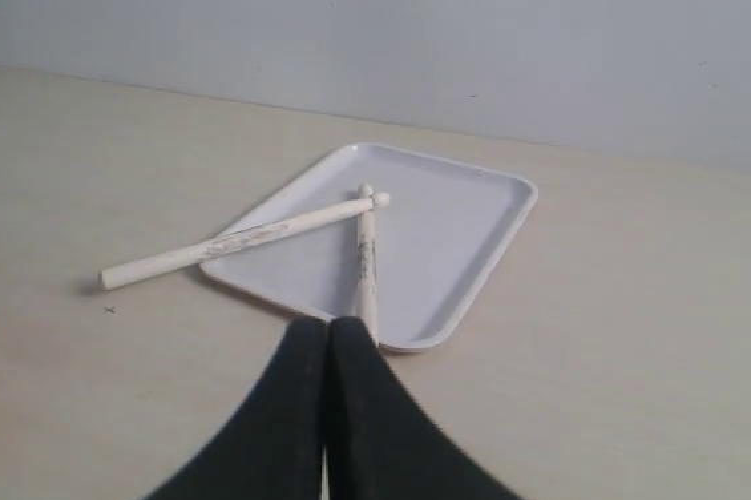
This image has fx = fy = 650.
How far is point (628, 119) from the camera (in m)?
0.619
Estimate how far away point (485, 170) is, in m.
0.590
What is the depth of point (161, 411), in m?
0.364
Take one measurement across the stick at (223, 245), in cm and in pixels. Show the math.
Real size ≈ 24.0 cm
Endpoints: (100, 281), (389, 197)
Size in the image = sqrt((389 - 100)^2 + (281 - 197)^2) = 301 px
